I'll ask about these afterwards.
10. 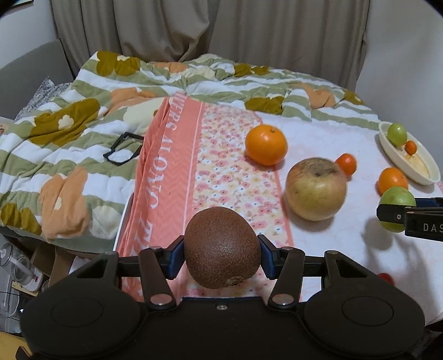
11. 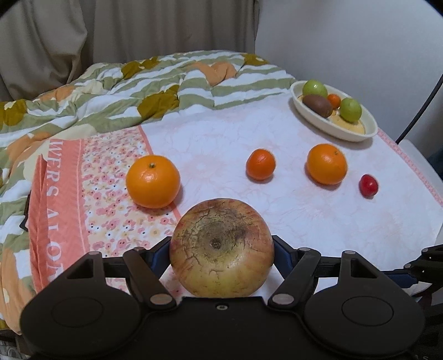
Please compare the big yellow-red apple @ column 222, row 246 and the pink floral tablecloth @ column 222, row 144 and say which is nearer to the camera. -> The big yellow-red apple
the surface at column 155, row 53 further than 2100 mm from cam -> No
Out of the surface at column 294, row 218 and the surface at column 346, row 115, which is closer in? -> The surface at column 294, row 218
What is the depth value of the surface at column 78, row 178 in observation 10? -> 491 mm
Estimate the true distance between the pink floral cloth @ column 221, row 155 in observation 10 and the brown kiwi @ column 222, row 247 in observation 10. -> 192 mm
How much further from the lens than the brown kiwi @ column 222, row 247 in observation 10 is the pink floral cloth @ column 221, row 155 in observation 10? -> 171 mm
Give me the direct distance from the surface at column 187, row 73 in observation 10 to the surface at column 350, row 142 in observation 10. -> 833 mm
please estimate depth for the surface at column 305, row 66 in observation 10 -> 1232 mm
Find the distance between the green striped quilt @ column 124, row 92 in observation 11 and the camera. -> 727 mm
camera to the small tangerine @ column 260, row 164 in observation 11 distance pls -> 235 mm
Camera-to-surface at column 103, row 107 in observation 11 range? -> 633 mm
